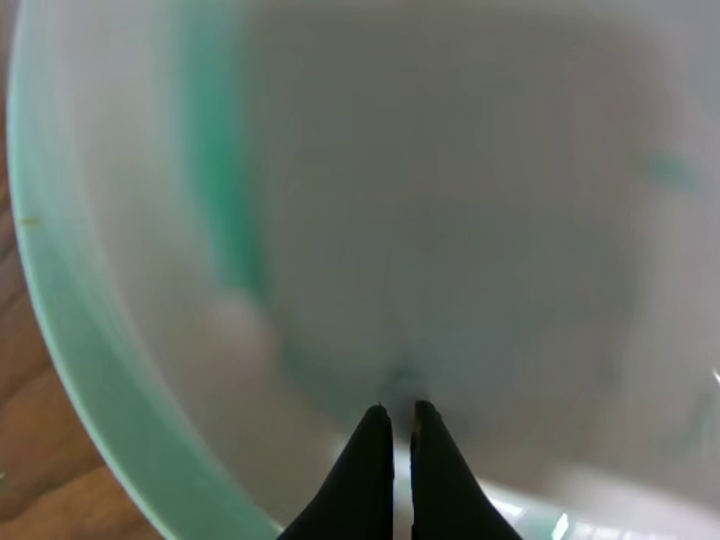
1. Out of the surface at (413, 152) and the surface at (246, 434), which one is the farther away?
That would be the surface at (246, 434).
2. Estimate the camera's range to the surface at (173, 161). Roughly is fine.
Somewhere near 11 cm.
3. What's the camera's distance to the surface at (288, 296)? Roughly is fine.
Approximately 11 cm.
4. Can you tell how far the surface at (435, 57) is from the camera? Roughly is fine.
Roughly 9 cm from the viewpoint.
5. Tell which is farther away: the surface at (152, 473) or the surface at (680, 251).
The surface at (152, 473) sits farther back.
